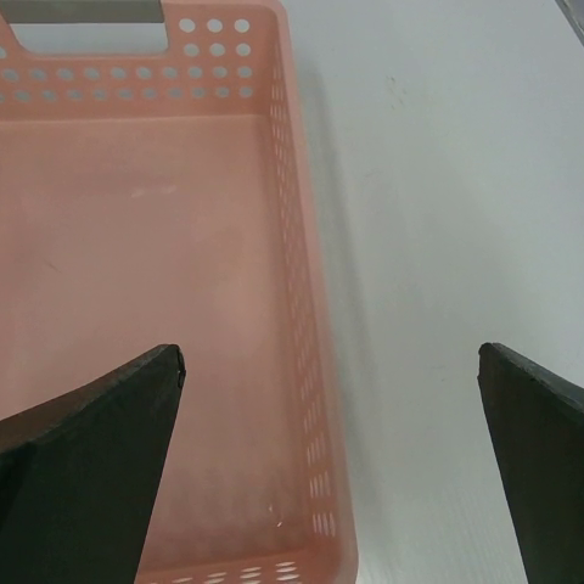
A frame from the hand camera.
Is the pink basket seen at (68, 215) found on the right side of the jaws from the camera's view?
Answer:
no
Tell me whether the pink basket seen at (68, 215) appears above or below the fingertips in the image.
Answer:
above
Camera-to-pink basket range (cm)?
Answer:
30.6 centimetres
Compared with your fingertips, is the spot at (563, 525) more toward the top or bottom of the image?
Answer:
bottom
